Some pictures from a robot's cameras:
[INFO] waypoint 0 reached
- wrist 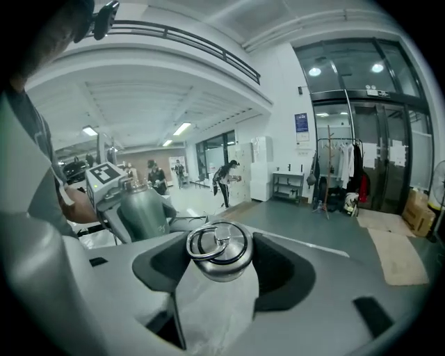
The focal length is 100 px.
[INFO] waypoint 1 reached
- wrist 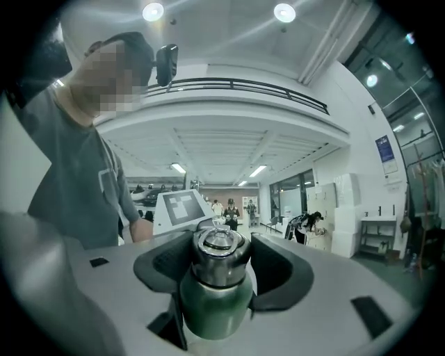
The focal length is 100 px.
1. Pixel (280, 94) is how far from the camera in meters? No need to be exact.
1.8
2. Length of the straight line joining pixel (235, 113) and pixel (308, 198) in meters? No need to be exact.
3.0
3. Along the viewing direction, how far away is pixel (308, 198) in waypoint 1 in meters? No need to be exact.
2.5
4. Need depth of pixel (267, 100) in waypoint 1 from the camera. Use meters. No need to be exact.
1.3
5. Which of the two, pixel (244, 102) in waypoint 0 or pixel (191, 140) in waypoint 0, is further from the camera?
pixel (191, 140) in waypoint 0
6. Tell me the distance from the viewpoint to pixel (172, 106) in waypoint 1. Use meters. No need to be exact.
1.4
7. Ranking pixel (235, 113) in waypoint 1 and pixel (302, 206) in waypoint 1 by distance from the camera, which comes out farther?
pixel (302, 206) in waypoint 1
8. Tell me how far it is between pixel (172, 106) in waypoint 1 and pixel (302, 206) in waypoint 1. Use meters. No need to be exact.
5.0
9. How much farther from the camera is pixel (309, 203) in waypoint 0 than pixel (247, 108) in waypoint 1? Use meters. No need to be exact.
0.8
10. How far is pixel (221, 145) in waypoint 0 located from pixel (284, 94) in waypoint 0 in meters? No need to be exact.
3.2
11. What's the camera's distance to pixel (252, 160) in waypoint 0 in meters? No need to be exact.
2.9
